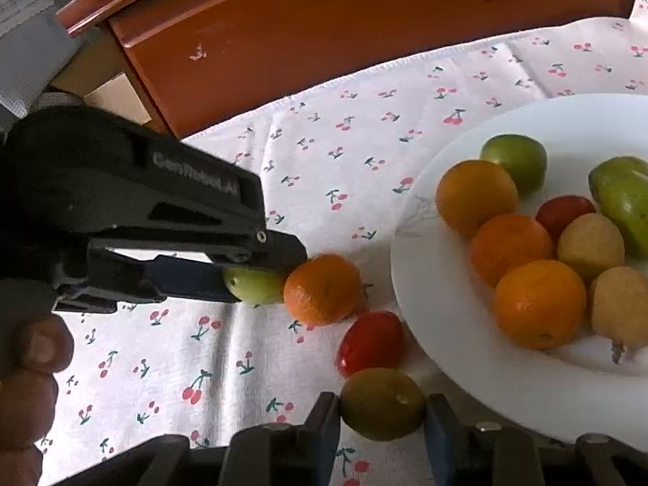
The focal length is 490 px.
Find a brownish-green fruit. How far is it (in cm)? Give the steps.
Position in the image: (384, 404)
Endpoints: (382, 368), (382, 440)
Size in pixels = 440 - 368 = 72 px
Physical size ~ 1.9 cm
Distance from the camera = focal length * physical size / size in pixels = 490 * 1.9 / 72 = 12.9 cm
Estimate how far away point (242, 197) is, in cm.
15.4
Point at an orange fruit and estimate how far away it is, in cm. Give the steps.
Position in the image: (541, 300)
Endpoints: (540, 260), (540, 349)
Size in pixels = 349 - 260 = 89 px
Physical size ~ 3.0 cm
Distance from the camera = focal length * physical size / size in pixels = 490 * 3.0 / 89 = 16.5 cm
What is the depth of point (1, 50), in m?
0.41
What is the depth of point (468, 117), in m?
0.29
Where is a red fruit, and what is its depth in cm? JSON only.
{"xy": [372, 341], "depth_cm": 18.6}
